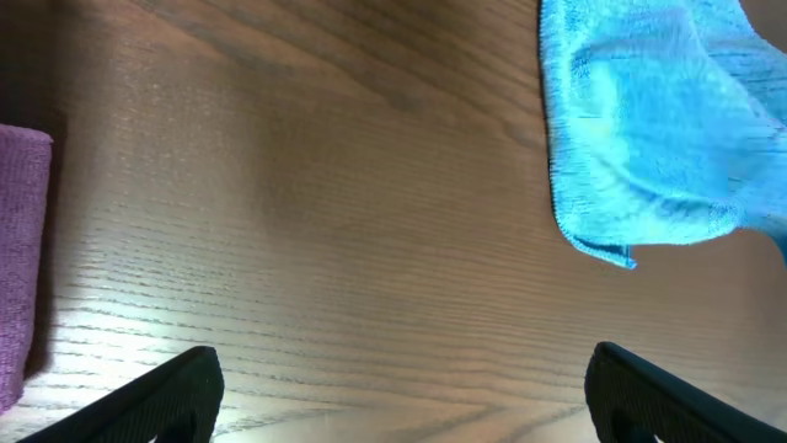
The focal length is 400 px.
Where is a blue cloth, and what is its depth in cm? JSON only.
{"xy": [665, 75], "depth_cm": 28.8}
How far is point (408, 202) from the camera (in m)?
0.240
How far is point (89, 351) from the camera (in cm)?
18.8
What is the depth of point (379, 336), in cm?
24.1
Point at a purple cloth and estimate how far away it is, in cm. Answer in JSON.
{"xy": [26, 153], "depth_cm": 15.7}
